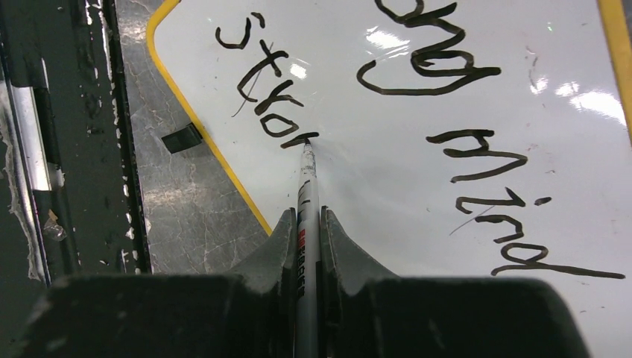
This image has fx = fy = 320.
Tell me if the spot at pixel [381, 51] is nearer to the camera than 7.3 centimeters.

No.

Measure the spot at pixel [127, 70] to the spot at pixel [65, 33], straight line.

4.1 centimeters.

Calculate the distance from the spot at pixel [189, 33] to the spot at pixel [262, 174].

9.4 centimeters.

